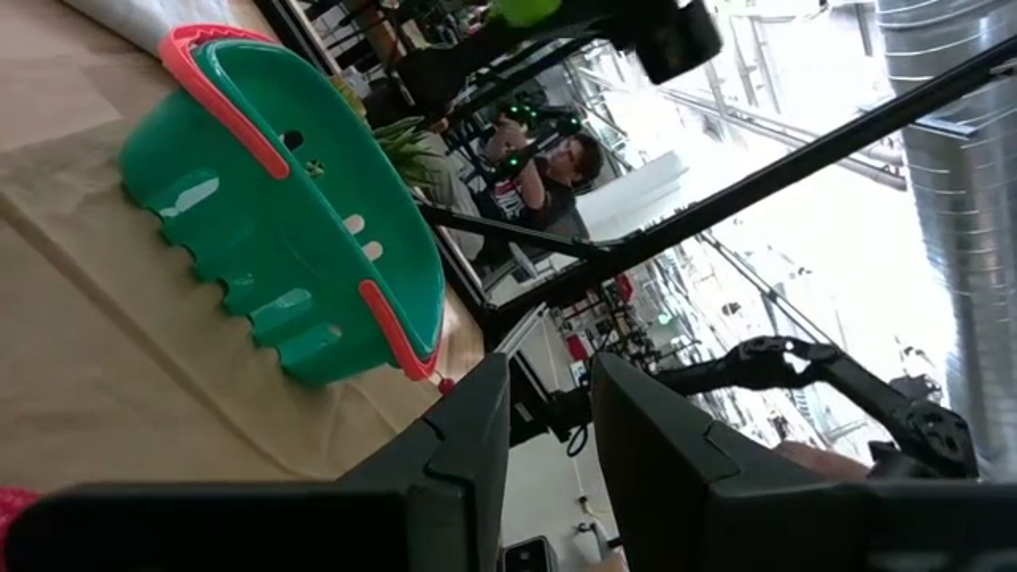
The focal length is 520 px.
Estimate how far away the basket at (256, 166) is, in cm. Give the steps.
Actual size ≈ 20.7 cm
Opposite edges: (164, 61), (428, 374)
Apparent size = sqrt((428 - 164)^2 + (374 - 61)^2) = 409 px
Depth = focal length * actual size / apparent size = 520 * 20.7 / 409 = 26.3 cm
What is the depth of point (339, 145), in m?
0.399
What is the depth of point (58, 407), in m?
0.198
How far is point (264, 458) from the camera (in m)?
0.280
